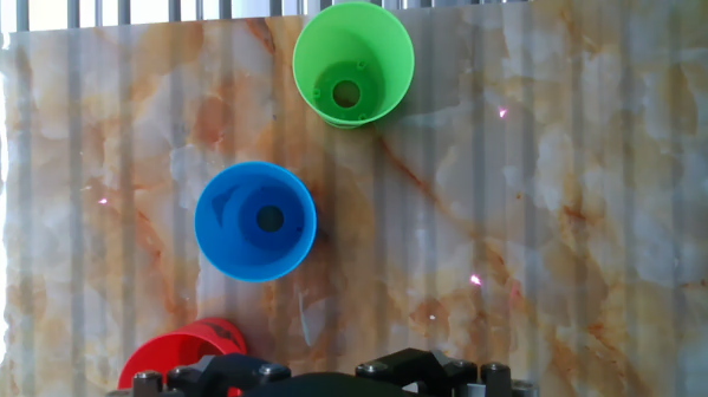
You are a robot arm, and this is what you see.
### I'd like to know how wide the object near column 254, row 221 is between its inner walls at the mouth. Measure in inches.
3 in

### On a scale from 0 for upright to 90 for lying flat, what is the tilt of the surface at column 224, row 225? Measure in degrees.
14 deg

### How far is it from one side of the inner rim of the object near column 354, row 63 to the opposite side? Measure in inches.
3 in

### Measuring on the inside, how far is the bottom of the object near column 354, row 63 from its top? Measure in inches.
4 in

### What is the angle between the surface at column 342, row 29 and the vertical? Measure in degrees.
4 deg

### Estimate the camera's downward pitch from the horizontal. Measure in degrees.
87 deg

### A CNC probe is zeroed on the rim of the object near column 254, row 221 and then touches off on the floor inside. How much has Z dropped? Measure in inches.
4 in

